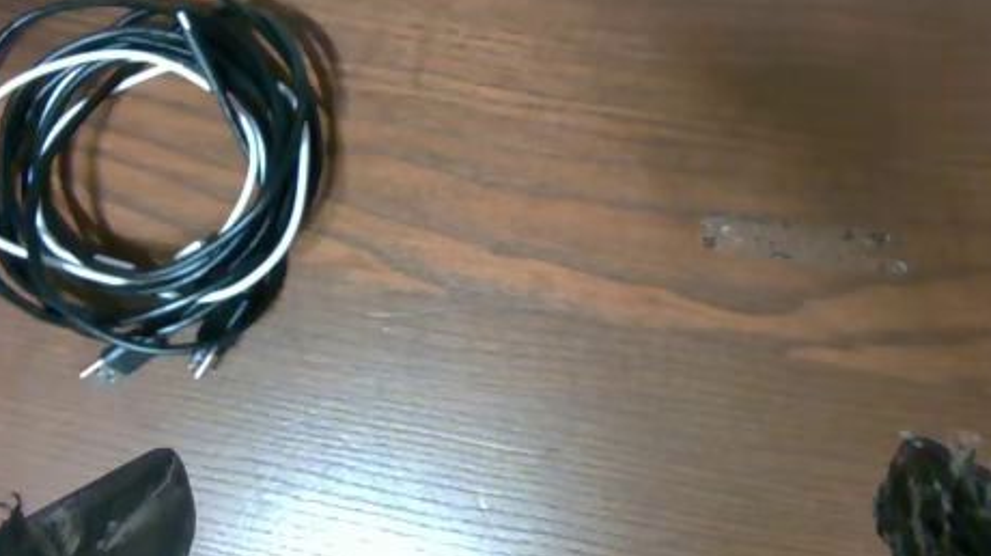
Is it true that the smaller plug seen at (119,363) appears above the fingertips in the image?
Yes.
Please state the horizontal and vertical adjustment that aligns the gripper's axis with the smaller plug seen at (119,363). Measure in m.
Move the gripper 0.167 m left and 0.085 m down.
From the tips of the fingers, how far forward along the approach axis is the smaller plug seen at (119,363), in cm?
About 17.1 cm, forward only.
